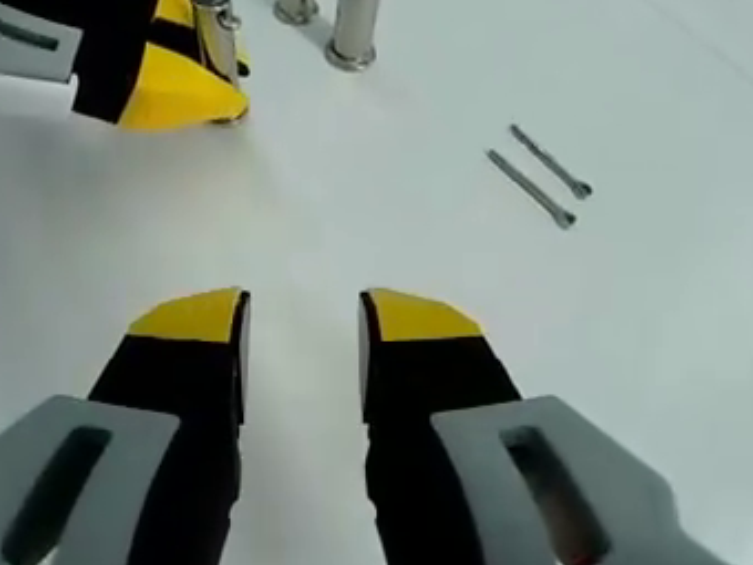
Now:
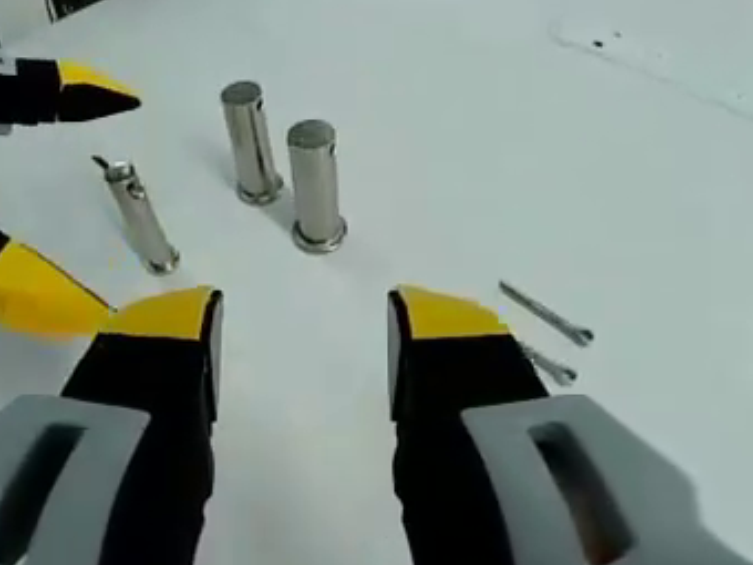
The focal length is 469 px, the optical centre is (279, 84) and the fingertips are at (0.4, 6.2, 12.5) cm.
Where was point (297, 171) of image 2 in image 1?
out of view
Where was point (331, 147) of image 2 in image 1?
out of view
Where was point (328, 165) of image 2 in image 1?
out of view
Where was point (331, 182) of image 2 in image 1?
[372, 1]
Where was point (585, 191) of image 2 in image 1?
[593, 76]
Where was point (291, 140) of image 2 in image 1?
out of view
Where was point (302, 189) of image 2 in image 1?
[344, 6]
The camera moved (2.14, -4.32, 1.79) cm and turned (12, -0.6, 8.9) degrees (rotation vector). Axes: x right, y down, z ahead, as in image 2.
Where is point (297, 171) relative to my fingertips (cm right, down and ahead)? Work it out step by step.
Same point in image 1: out of view, so can't triangulate
Depth ≈ 19.2 cm
Right of the camera = (x - centre x) · depth / focal length = (297 - 279) · 19.2 / 469 = 0.7 cm
Down from the camera = (y - centre y) · depth / focal length = (171 - 84) · 19.2 / 469 = 3.6 cm
From the fingertips = (right, down, depth) - fingertips = (0.7, 3.6, 19.2) - (0.4, 6.2, 12.5) = (0.3, -2.6, 6.7) cm
Would closing now pinch that exact spot? no
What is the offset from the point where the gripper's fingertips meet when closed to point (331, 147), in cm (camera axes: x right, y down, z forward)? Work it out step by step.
Same point in image 1: out of view, so can't triangulate
Depth ≈ 18.6 cm
Right of the camera = (x - centre x) · depth / focal length = (331 - 279) · 18.6 / 469 = 2.1 cm
Down from the camera = (y - centre y) · depth / focal length = (147 - 84) · 18.6 / 469 = 2.5 cm
From the fingertips = (right, down, depth) - fingertips = (2.1, 2.5, 18.6) - (0.4, 6.2, 12.5) = (1.7, -3.7, 6.1) cm
Would closing now pinch that exact spot? no
